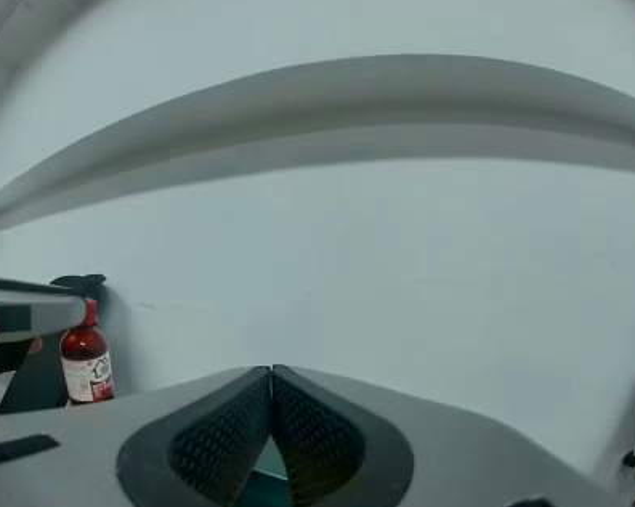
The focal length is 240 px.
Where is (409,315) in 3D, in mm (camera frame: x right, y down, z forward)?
(194, 128, 497)

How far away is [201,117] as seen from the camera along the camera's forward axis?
53.8 cm

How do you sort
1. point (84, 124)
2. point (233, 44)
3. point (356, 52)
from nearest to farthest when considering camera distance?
point (356, 52)
point (233, 44)
point (84, 124)

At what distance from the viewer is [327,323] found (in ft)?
1.674

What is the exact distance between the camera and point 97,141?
518mm

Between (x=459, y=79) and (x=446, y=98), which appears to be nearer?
(x=459, y=79)

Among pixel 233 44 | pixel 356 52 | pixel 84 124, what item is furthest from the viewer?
pixel 84 124

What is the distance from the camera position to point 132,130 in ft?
1.705

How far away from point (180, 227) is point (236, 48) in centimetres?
47.7

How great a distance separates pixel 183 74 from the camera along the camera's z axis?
45.4 cm

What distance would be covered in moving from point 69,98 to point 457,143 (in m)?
1.332

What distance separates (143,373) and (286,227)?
576 millimetres

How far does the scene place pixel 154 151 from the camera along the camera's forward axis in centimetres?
62.1

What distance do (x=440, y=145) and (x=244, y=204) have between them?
0.495 m

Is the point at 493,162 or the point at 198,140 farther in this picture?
the point at 198,140

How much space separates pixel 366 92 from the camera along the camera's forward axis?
1.696 ft

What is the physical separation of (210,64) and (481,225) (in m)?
0.724

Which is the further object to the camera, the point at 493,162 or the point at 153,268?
the point at 153,268

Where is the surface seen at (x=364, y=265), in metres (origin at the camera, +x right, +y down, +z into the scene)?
(0.101, 0.026, 0.519)

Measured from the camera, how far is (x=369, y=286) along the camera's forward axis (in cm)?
51.2

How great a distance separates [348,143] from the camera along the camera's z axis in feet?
1.829

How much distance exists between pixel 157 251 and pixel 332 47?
0.662m

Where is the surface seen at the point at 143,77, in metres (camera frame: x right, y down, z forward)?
(-0.469, -0.502, 0.477)
